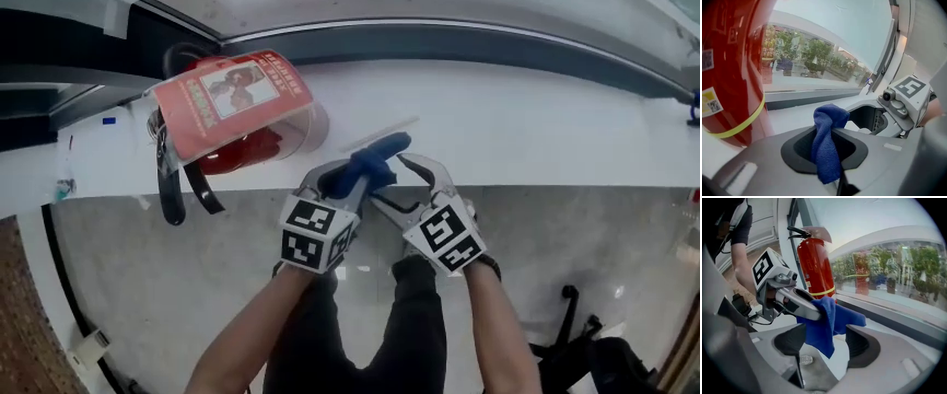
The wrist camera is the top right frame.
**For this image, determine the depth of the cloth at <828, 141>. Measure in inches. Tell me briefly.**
Close to 3.5 inches.

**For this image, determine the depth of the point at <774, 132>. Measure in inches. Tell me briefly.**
Close to 7.9 inches.

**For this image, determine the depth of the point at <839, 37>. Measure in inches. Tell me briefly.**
Close to 11.3 inches.

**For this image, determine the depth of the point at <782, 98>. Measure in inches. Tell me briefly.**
Close to 11.2 inches.

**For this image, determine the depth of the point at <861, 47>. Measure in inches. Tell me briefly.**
Close to 16.9 inches.

